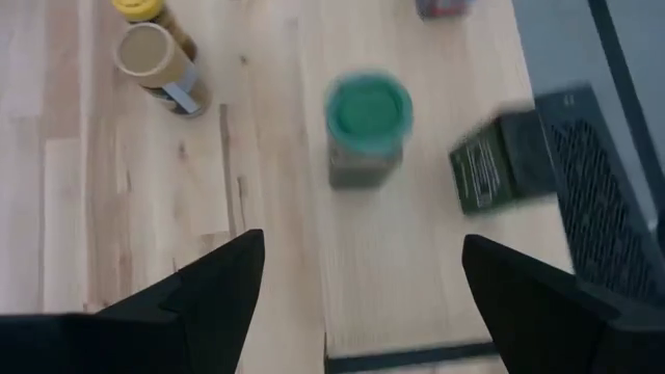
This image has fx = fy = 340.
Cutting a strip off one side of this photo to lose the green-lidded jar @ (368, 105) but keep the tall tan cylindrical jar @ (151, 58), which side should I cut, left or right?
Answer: right
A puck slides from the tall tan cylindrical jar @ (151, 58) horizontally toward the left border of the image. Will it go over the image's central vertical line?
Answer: no
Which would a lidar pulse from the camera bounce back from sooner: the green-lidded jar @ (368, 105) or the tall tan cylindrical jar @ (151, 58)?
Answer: the green-lidded jar
